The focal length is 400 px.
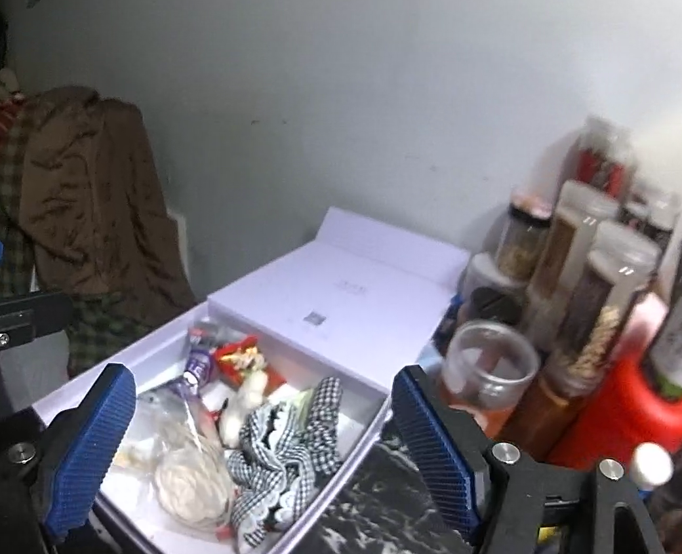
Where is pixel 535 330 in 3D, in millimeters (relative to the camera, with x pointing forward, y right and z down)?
(368, 196, 54)

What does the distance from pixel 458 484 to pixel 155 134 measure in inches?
39.70

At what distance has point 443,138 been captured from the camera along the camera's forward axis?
1.637 ft

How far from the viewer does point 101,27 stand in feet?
2.848

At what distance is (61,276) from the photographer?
667 millimetres

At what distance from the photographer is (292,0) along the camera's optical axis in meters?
0.531

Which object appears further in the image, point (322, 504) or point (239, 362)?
point (239, 362)

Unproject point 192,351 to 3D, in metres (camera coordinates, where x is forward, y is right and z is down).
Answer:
(0.355, -0.137, 0.072)

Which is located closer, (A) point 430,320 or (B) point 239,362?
(B) point 239,362

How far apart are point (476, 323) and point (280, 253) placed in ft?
1.547

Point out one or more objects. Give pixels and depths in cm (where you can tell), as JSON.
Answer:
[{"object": "black-and-white checked cloth", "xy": [279, 457], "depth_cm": 26.6}, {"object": "clear bag", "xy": [191, 486]}, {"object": "small white plush", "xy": [250, 391], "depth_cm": 30.4}, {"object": "open white box", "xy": [319, 499], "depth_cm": 24.8}, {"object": "red snack packet", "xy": [238, 356], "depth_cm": 36.8}, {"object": "red bottle", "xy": [646, 414]}]

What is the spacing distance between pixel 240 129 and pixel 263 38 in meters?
0.182

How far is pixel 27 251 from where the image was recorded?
0.606 m

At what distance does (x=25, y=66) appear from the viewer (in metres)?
1.405

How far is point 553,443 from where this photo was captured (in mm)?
333

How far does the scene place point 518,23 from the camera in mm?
378

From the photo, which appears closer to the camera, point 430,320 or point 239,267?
point 430,320

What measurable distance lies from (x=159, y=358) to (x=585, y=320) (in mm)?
398
